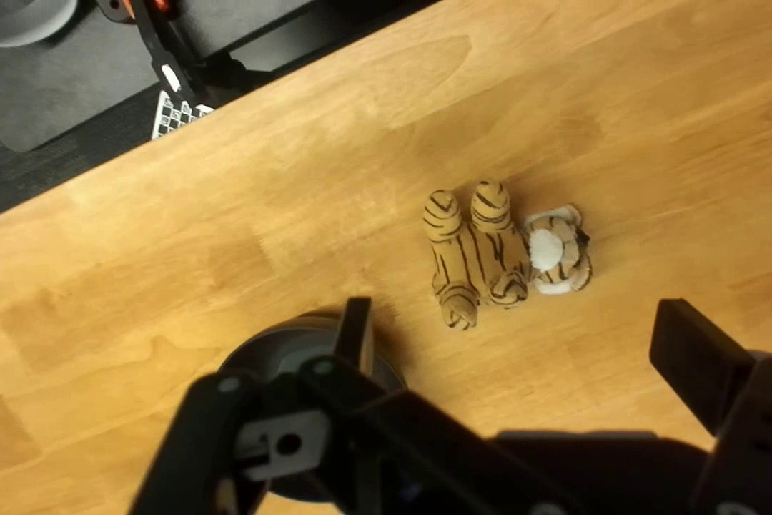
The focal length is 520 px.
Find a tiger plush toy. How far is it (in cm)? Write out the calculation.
Location: (495, 256)
Edges: (435, 266), (579, 215)
Span in the image = sqrt((579 - 435)^2 + (266 - 215)^2) = 153 px
Real span ≈ 11.9 cm
Distance from the camera = focal length * real span / span in the image = 520 * 11.9 / 153 = 40.4 cm
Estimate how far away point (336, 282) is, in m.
0.474
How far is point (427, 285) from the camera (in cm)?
46.9
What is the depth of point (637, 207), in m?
0.435
